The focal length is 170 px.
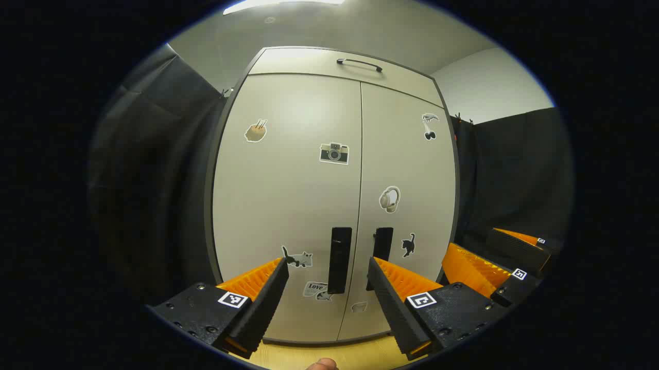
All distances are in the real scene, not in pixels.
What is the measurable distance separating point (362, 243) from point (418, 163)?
205mm

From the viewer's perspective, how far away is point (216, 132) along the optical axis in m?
0.23

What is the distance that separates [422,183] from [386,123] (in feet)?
0.51

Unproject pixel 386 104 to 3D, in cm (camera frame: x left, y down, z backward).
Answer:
(-12.1, -19.8, -29.4)

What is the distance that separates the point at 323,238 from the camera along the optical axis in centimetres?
25.7

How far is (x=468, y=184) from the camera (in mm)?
529

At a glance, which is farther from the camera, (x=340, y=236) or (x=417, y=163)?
(x=417, y=163)

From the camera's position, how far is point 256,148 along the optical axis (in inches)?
9.79

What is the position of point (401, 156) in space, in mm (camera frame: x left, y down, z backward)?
(-138, -66, -287)

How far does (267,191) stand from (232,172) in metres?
0.07

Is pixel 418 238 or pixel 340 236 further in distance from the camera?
pixel 418 238

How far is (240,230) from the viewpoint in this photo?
23.6 centimetres

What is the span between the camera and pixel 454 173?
0.30 meters

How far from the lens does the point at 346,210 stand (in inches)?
10.43

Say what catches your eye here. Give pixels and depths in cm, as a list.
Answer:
- shoe cabinet (288, 205): 25.2 cm

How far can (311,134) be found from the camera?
0.26 m

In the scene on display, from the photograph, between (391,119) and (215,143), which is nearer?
(215,143)

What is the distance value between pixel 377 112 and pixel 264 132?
0.713 ft
